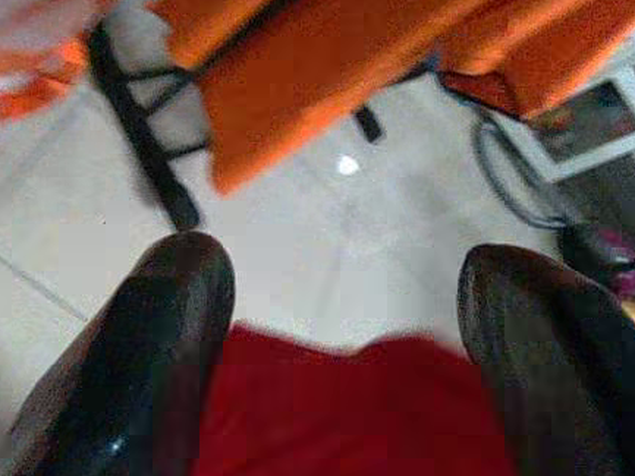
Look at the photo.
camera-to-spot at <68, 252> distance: 0.737 m
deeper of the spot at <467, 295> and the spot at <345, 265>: The spot at <345, 265>
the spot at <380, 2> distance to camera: 0.603 m
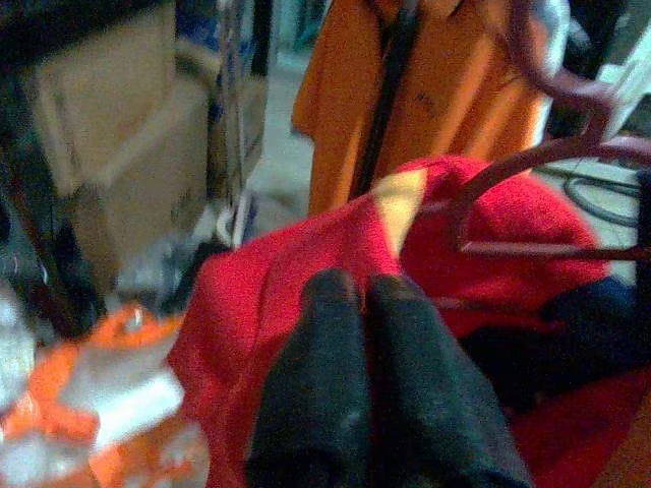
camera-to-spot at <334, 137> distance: 0.633 m
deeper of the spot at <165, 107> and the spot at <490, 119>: The spot at <165, 107>
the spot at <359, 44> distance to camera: 0.544 m
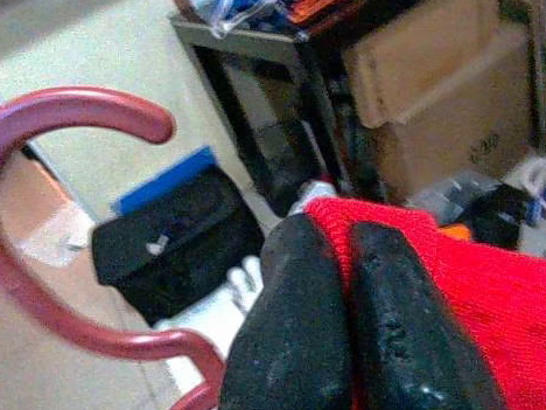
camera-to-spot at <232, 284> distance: 1.240 m
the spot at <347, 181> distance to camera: 0.994 m
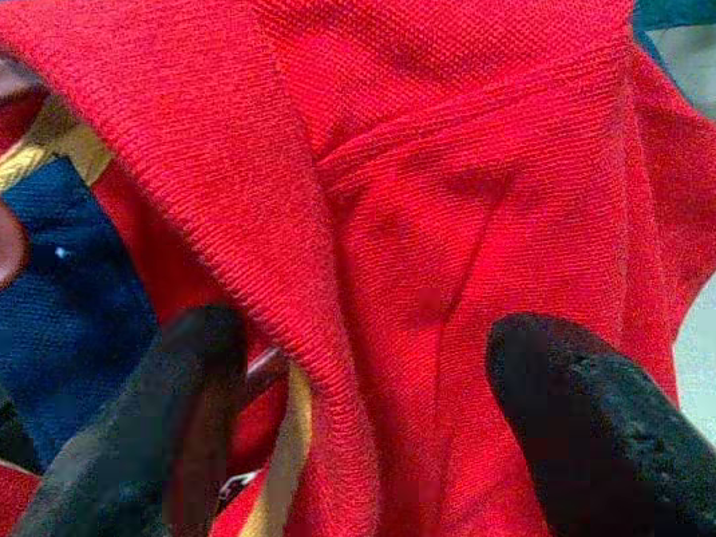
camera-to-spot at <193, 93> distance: 0.082 m
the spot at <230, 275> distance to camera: 0.077 m
